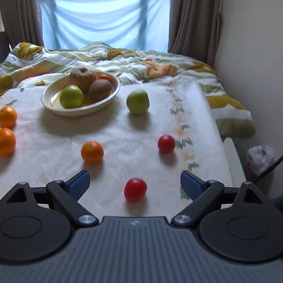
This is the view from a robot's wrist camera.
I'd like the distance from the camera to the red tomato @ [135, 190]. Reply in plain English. The depth is 20.1cm.
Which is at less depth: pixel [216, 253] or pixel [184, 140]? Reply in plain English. Pixel [216, 253] is closer to the camera.
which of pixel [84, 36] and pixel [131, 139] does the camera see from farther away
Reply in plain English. Probably pixel [84, 36].
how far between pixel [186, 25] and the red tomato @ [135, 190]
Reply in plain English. approx 138.0cm
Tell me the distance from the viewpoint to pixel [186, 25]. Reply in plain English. It's about 105.4cm away.
